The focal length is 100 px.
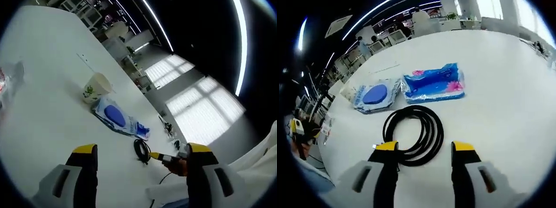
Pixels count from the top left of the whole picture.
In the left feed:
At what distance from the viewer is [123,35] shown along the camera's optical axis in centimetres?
223.4

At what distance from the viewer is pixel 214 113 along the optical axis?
189.7 centimetres

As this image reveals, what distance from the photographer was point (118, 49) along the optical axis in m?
1.419

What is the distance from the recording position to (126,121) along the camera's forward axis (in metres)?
0.411

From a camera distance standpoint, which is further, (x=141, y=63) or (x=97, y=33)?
(x=141, y=63)

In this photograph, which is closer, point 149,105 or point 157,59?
point 149,105

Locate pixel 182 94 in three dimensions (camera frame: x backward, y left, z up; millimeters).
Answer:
(-2740, -1312, 263)

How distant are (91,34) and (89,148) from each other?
1003mm

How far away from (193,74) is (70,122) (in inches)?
138.24

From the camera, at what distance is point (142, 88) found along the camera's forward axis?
10.216 feet

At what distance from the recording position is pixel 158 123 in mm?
1151

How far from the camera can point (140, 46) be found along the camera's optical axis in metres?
5.256

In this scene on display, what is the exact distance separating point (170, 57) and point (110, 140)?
4.760 m

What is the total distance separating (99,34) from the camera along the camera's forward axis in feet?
7.191

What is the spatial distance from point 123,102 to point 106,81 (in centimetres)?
27.8

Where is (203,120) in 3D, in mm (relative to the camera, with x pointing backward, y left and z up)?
(-2000, -1572, -408)

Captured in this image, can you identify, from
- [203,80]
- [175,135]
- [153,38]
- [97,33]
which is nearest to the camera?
[175,135]
